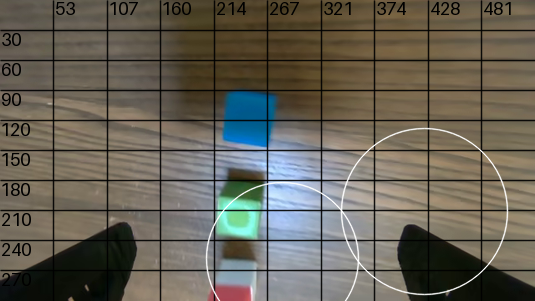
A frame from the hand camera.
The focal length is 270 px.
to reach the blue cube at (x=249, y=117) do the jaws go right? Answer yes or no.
No.
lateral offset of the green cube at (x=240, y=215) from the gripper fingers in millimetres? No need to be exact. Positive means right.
-17
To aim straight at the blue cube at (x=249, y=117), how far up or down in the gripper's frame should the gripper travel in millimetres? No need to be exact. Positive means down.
-21
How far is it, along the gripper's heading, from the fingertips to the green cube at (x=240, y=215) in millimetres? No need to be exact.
54
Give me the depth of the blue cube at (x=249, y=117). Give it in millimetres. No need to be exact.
147
